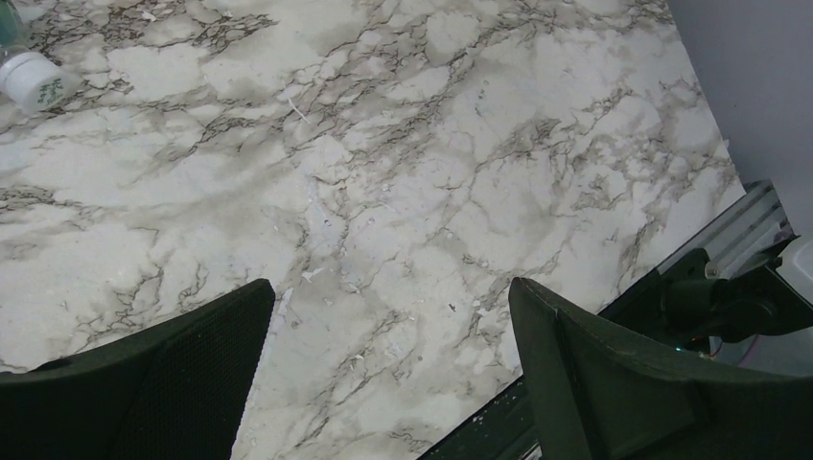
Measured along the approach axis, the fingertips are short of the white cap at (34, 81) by 13.4 cm.
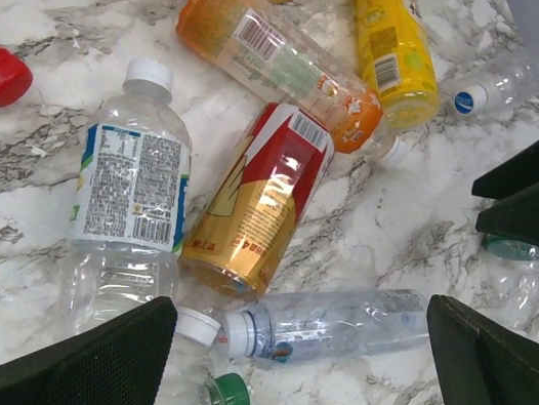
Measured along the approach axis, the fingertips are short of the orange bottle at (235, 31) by 25.1 cm.
